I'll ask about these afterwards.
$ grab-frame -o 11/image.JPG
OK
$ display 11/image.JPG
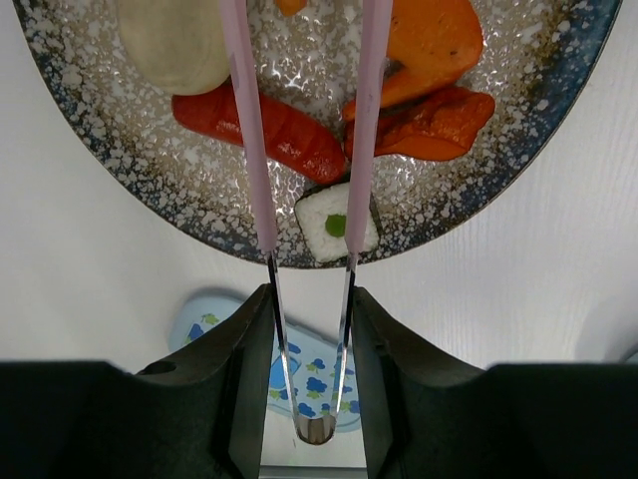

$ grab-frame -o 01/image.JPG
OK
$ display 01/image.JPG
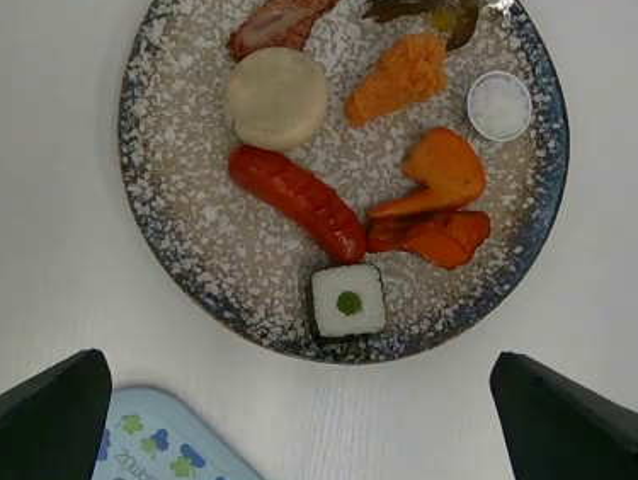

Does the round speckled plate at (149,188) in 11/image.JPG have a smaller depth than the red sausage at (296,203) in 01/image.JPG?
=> yes
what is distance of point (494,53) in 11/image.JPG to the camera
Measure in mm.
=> 184
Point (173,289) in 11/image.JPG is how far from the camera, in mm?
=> 293
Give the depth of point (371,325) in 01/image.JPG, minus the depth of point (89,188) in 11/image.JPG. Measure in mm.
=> 114
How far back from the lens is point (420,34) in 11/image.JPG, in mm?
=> 164
